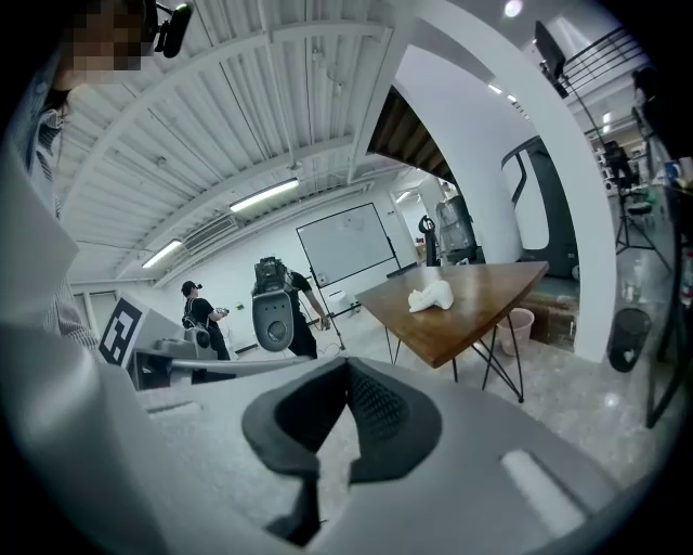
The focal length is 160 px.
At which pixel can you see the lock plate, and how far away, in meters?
The camera can't see the lock plate from here.
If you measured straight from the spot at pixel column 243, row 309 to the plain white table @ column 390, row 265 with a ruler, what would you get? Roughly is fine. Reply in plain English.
The camera can't see the plain white table from here.
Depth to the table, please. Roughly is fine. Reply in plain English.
Relative to the camera, the table sits at a depth of 0.4 metres.
